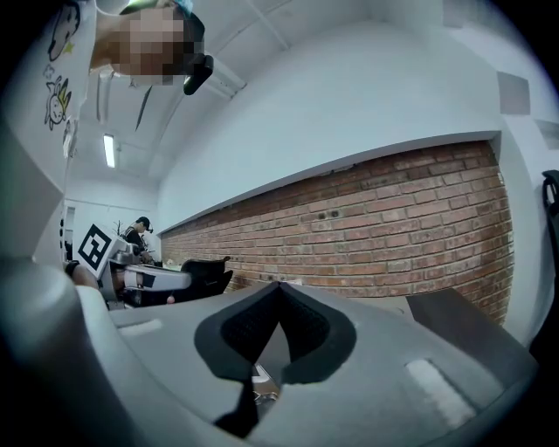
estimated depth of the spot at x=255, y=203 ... 96.9 cm
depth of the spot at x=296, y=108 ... 67.5 cm
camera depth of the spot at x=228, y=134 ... 106.5 cm
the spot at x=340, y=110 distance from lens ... 52.7 cm
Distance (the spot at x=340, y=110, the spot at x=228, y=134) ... 98.8 cm
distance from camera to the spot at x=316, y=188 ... 71.7 cm
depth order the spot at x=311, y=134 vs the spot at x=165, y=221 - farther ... the spot at x=165, y=221
